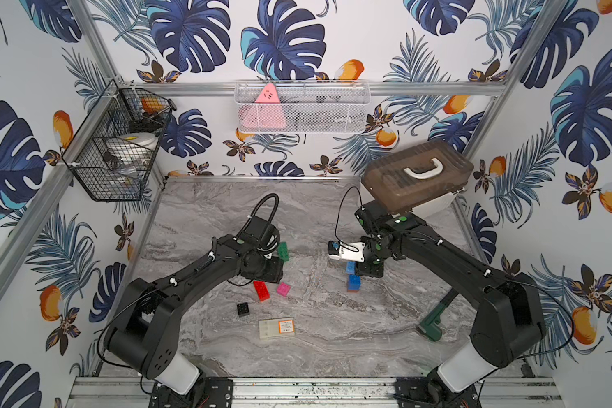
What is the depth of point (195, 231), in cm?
108.5
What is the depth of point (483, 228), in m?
1.085
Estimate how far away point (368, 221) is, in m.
0.715
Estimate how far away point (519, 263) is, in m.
0.909
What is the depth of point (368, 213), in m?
0.707
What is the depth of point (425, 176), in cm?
95.3
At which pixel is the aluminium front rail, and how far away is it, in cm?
(344, 399), 76.7 cm
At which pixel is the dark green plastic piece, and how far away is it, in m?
(430, 325), 0.857 m
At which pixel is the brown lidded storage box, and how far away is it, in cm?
(401, 180), 94.4 cm
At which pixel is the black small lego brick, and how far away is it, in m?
(243, 309), 0.885 m
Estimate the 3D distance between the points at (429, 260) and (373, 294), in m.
0.407
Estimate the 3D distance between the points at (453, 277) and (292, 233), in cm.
61.9
